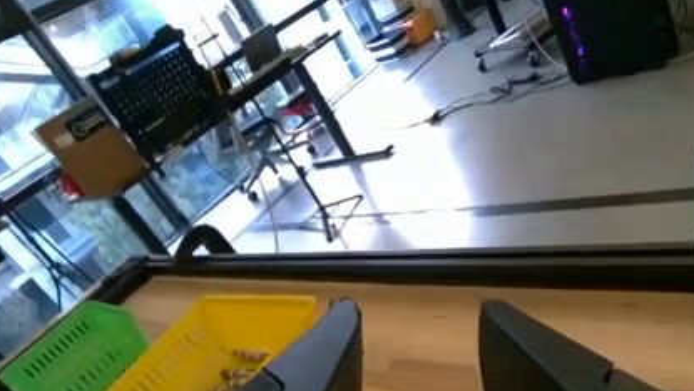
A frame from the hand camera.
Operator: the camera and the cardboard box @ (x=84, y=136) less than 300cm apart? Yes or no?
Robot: Yes.
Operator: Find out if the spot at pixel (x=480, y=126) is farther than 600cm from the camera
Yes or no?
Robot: No.
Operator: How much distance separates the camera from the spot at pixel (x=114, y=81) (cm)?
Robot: Approximately 226.2cm.
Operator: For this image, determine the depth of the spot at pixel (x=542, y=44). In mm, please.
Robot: Approximately 3451mm.
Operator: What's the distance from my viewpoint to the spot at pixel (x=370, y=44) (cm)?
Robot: Approximately 534.5cm.
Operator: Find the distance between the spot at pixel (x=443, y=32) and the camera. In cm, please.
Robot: Approximately 534.3cm.
